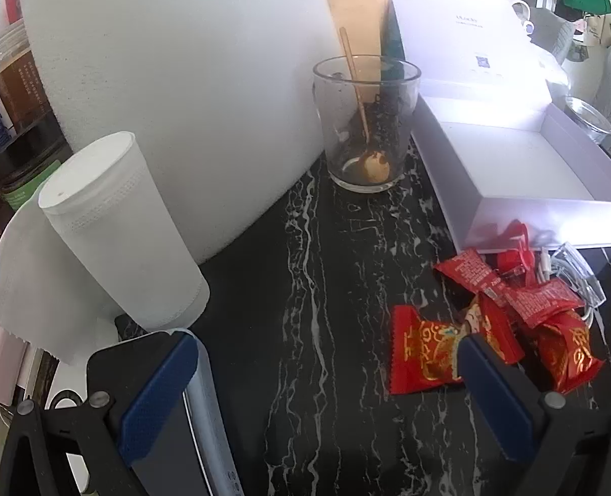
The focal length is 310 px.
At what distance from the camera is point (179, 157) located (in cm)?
18.2

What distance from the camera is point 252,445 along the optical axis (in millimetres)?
149

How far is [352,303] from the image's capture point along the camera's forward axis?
204mm

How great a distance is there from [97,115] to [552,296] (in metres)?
0.295

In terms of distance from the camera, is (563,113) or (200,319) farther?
(563,113)

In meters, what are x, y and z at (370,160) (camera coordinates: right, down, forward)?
(0.053, -0.072, 0.243)

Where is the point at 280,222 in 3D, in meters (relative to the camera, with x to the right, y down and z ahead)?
(-0.021, -0.021, 0.260)

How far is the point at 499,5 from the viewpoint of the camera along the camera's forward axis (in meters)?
0.310

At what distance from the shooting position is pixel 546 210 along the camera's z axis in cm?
17.7

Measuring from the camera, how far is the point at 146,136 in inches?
6.18

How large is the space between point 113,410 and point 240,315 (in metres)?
0.145

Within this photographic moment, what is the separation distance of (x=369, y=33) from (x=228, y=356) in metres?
0.381

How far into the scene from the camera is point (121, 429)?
0.057 metres

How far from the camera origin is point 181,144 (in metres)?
0.180

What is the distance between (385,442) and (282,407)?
62mm

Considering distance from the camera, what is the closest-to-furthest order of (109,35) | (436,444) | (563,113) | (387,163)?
(109,35)
(436,444)
(387,163)
(563,113)

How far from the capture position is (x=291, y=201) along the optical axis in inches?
10.89

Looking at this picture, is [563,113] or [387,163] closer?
[387,163]

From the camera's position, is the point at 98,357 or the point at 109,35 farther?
the point at 98,357

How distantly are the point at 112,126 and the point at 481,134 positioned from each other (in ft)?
1.275

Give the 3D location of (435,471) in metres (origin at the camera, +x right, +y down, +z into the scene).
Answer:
(0.068, 0.124, 0.126)

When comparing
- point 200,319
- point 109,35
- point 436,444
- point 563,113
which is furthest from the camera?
point 563,113

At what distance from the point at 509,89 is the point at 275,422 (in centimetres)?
44.1
